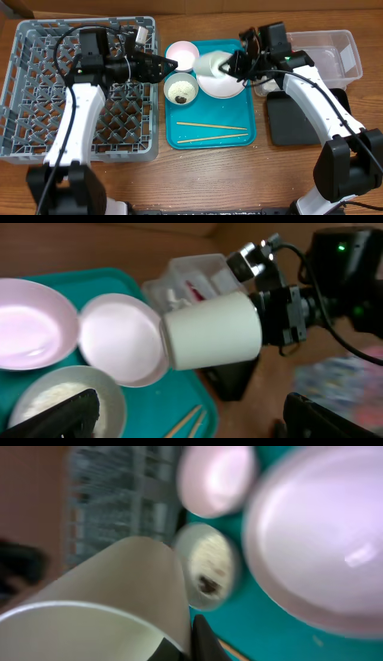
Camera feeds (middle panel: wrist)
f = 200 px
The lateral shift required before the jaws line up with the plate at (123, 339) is 5 in to the left.
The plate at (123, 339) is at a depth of 14 in.
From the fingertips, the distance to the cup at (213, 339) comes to 4 in.
